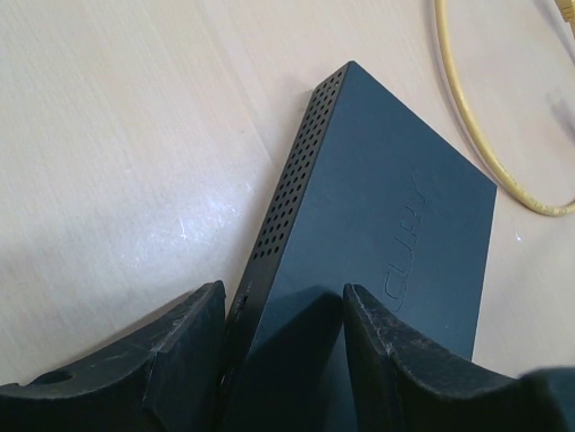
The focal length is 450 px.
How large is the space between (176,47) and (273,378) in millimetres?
122

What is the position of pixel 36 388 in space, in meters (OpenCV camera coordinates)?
(-0.037, 0.025, 0.064)

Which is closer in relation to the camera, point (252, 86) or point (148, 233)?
point (148, 233)

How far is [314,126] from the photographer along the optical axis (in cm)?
17.3

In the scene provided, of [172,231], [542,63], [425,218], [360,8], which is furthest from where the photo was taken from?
[542,63]

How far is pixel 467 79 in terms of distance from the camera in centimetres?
26.7

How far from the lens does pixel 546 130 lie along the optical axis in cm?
30.8

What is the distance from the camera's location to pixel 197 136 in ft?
0.536

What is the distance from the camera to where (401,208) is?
172 mm

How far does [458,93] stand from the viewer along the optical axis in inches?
9.70

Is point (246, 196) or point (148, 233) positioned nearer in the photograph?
point (148, 233)

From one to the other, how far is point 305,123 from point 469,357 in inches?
4.58

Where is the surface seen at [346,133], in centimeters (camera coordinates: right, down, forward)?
(2.2, -3.0, 16.6)

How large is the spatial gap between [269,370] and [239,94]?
105 mm

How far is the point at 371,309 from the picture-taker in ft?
0.373

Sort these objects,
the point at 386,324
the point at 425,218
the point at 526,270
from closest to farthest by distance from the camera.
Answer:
the point at 386,324 → the point at 425,218 → the point at 526,270

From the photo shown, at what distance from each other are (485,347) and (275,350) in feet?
0.470

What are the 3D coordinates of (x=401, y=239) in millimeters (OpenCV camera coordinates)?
(44, 9, 169)

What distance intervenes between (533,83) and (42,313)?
33.0 centimetres

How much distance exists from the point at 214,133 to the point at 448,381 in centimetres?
12.6

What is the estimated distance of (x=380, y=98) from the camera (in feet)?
0.590

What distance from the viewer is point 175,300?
0.145m
